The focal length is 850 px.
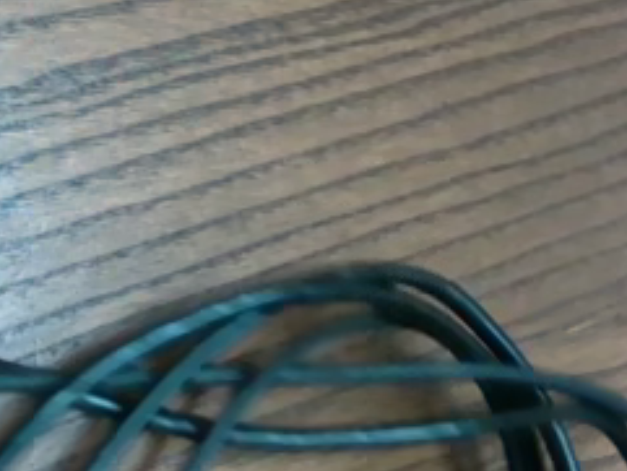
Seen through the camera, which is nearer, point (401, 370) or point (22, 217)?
point (22, 217)

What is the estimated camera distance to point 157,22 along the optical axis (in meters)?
0.17

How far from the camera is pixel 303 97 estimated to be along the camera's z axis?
0.20m

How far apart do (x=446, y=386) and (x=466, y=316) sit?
0.02 metres

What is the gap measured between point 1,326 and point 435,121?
12.1cm

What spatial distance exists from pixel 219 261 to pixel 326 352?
0.107 feet

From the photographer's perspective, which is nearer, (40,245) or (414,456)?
(40,245)

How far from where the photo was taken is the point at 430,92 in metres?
0.22

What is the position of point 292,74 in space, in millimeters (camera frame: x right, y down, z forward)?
(-5, -36, 194)

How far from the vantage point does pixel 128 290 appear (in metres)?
0.16

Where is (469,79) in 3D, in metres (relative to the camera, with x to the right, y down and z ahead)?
(0.038, -0.039, 0.229)

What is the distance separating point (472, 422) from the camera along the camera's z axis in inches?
8.15

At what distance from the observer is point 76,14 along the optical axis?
0.531ft

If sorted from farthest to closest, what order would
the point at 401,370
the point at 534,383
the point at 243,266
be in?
1. the point at 534,383
2. the point at 401,370
3. the point at 243,266

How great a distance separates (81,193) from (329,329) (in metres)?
0.06

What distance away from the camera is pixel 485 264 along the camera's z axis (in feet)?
0.73

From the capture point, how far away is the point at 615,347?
251 mm

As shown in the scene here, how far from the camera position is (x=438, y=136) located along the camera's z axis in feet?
0.72

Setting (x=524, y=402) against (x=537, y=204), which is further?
(x=537, y=204)

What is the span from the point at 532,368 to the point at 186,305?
0.10 metres

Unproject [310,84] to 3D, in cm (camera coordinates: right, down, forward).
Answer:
(-0.1, -3.4, 19.7)

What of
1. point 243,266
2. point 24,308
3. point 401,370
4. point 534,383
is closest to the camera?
point 24,308

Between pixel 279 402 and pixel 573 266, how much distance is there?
0.333 ft
